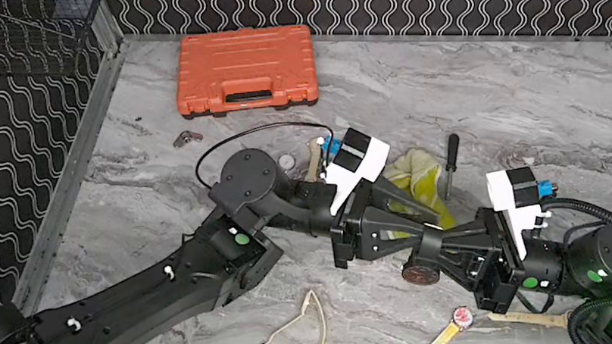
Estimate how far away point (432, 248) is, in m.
0.58
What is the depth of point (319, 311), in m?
0.86
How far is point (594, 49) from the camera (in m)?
1.23
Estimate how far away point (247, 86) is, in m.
1.10
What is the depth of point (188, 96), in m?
1.07
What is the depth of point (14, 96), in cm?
91.8
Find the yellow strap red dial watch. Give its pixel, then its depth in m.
(462, 317), 0.857 m
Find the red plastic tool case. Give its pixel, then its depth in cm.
(273, 68), 112.7 cm
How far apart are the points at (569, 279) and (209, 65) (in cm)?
78.3
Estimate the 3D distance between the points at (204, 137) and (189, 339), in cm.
36.6
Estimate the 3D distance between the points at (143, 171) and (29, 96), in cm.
22.8
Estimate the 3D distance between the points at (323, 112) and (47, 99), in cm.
50.4
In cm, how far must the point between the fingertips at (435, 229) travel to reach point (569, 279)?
15.2
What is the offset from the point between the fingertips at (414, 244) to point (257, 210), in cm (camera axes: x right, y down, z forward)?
-16.2, -4.4, -3.8
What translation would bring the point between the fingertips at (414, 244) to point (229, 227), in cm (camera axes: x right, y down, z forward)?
-20.2, -1.4, 1.6
